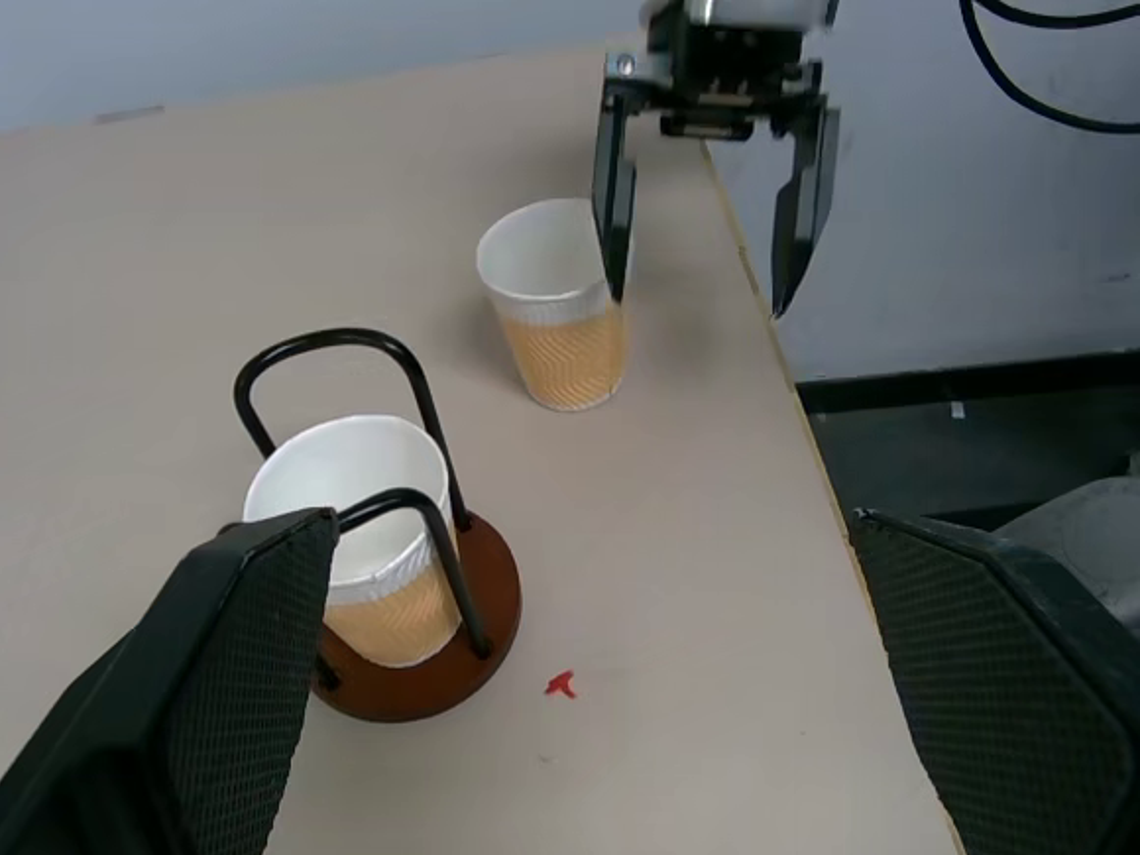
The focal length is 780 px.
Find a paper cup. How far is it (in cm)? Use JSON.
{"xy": [539, 260], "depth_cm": 37.2}
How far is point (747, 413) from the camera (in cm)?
38.4
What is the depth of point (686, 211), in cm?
48.1
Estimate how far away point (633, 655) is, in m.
0.318
